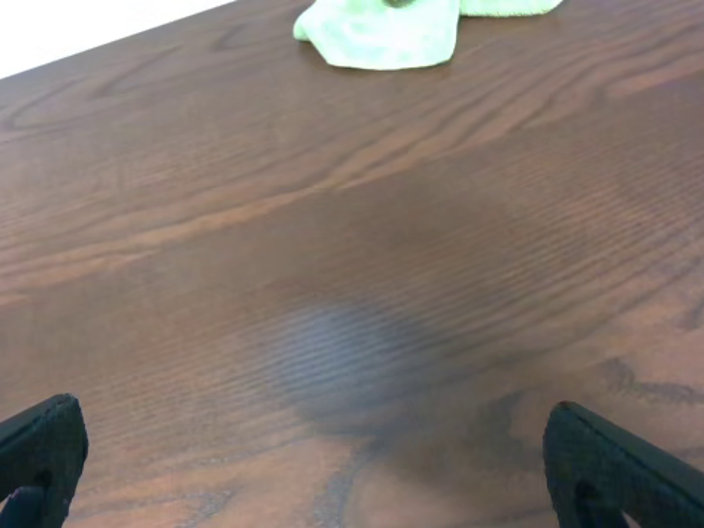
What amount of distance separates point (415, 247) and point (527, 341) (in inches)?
3.59

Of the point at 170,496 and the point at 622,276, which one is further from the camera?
the point at 622,276

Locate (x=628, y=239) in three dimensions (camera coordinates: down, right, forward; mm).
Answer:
(-15, 171, 311)

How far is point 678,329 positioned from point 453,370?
0.123 metres

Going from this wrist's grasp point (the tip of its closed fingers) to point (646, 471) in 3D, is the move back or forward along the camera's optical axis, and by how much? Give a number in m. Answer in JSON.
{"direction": "back", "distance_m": 0.023}

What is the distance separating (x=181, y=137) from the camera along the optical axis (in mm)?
424

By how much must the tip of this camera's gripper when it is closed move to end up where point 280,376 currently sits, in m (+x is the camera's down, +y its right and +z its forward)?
(0.033, -0.034, 0.188)

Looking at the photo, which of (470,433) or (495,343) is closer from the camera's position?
(470,433)

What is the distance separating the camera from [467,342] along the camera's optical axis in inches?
11.13

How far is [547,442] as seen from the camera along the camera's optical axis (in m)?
0.099

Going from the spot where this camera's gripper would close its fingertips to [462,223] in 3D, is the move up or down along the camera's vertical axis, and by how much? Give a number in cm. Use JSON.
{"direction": "up", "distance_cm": 6.2}

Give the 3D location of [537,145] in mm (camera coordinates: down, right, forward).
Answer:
(-88, 137, 365)

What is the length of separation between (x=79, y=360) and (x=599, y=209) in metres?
0.359

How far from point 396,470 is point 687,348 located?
0.551ft

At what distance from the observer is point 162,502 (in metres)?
0.248

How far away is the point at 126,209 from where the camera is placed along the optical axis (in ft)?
1.245

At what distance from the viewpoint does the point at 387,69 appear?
0.441 metres

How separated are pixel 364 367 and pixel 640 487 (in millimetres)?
212

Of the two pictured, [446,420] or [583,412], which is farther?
[446,420]

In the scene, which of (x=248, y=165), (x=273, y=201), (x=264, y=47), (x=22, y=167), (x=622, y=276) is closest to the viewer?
(x=622, y=276)

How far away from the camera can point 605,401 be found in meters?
0.257

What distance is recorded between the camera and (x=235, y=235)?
349mm

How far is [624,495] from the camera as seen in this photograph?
0.252 ft

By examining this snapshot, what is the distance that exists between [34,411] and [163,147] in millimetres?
383

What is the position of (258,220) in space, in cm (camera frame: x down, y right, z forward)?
(-3.3, -7.1, 35.5)

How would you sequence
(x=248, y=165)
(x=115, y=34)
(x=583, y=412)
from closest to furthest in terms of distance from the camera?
(x=583, y=412) < (x=248, y=165) < (x=115, y=34)

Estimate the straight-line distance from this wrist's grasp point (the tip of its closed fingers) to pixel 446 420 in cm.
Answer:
18.1
